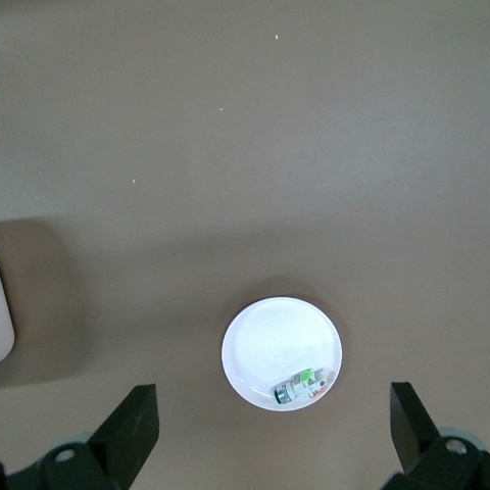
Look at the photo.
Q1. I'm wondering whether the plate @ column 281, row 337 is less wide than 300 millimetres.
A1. Yes.

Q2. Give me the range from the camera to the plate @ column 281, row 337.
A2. ~61.5 centimetres.

